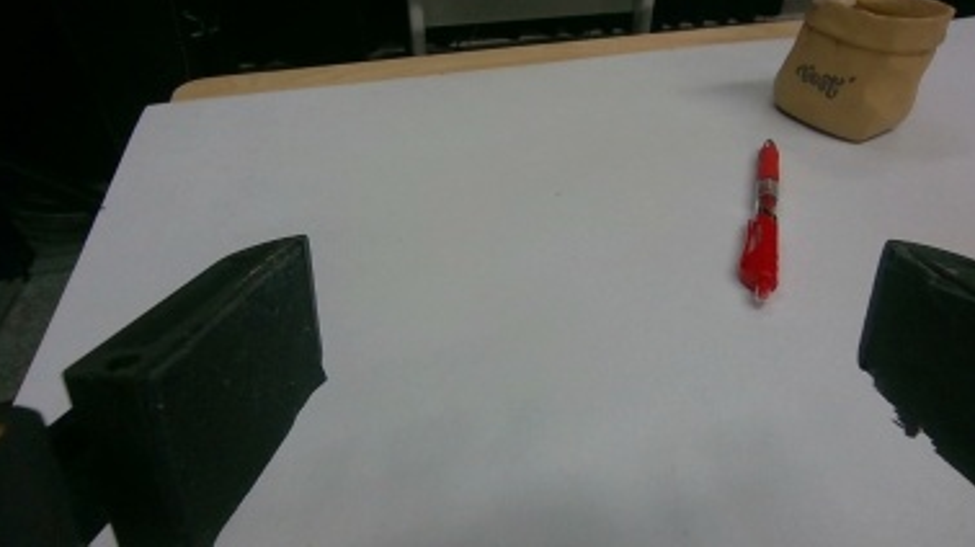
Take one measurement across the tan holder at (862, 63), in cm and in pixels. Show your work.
True span ~ 7.6 cm
Opposite edges: (805, 18), (921, 74)
Span in the image = sqrt((921 - 805)**2 + (74 - 18)**2) = 129 px
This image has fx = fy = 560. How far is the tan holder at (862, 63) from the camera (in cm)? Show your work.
Distance from the camera = focal length * true span / span in the image = 560 * 7.6 / 129 = 33.0 cm
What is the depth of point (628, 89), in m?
0.42
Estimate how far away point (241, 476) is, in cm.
6.8
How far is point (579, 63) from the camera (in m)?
0.46
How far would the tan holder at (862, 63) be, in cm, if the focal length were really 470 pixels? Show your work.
Distance from the camera = focal length * true span / span in the image = 470 * 7.6 / 129 = 27.7 cm
